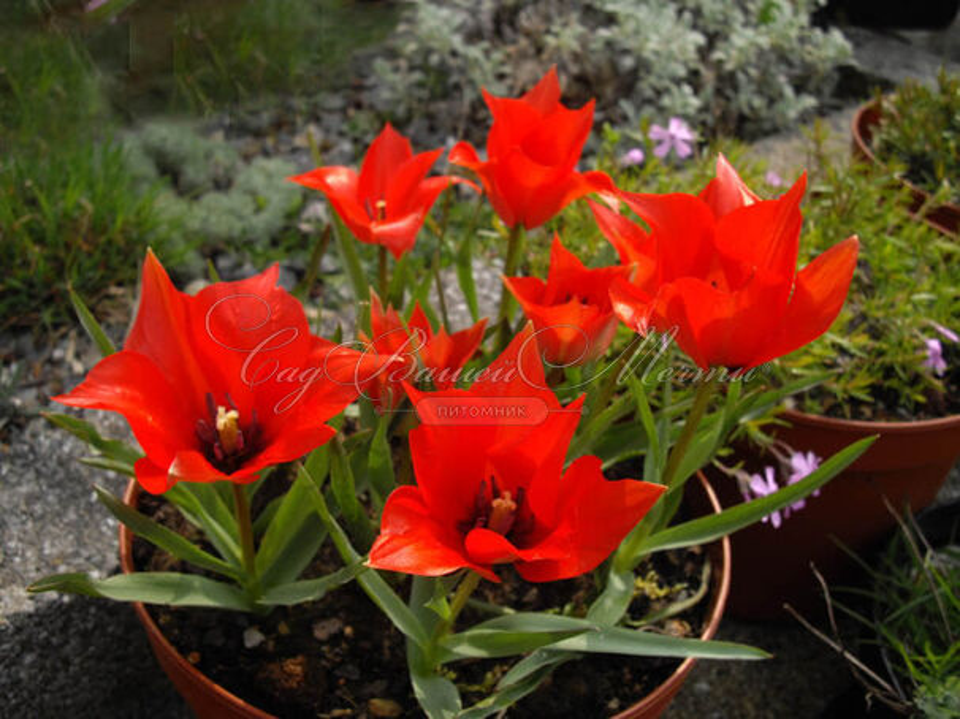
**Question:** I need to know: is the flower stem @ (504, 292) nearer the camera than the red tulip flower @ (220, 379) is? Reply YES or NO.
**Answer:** NO

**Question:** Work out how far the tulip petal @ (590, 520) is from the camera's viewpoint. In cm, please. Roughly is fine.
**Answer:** Its depth is about 37 cm.

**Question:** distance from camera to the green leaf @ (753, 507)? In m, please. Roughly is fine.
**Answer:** 0.45 m from the camera.

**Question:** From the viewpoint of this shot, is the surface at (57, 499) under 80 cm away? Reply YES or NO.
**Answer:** YES

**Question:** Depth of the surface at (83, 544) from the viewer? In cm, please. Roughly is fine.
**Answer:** It's roughly 57 cm from the lens.

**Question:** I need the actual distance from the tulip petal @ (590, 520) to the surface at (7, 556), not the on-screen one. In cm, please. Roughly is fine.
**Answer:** Somewhere around 28 cm.

